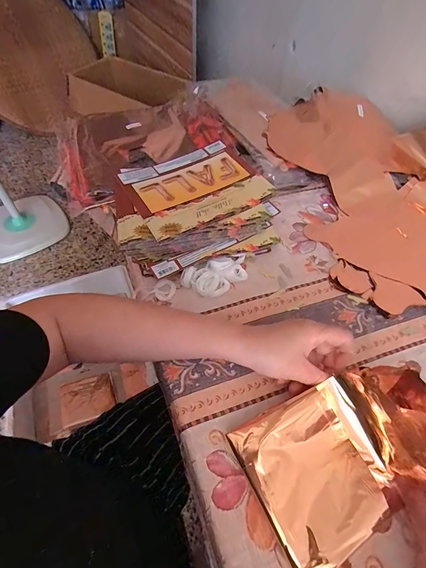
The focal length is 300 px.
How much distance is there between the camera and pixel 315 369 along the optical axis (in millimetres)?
316

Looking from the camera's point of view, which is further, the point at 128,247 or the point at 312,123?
the point at 312,123

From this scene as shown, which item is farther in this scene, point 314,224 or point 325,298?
point 314,224

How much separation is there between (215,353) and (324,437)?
0.135 metres

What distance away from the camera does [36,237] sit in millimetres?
1296

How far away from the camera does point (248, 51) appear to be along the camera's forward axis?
124.7cm

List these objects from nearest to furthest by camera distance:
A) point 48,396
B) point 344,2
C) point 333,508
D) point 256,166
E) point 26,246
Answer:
1. point 333,508
2. point 256,166
3. point 48,396
4. point 344,2
5. point 26,246

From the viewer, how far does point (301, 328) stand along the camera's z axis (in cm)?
31.6

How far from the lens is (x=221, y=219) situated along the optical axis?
42.4cm

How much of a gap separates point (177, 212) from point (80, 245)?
1059 millimetres

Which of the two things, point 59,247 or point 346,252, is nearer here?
point 346,252

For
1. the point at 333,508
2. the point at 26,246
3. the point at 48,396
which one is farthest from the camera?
the point at 26,246

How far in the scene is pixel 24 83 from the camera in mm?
1582

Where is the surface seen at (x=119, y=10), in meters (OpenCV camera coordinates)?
(-0.476, -1.399, 1.550)

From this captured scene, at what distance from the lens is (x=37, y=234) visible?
1300 millimetres

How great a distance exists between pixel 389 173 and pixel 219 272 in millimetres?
376

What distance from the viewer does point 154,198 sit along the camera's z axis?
449 mm

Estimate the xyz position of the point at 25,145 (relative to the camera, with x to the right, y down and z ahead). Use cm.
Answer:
(-96.7, -71.5, 156.7)

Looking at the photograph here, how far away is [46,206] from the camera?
139.4 cm

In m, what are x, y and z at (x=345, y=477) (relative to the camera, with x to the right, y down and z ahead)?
(0.125, 0.182, 0.285)

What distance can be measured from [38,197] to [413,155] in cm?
147.3

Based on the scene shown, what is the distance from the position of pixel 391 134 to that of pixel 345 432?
1.915 feet

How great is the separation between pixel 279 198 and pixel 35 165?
154.2 cm
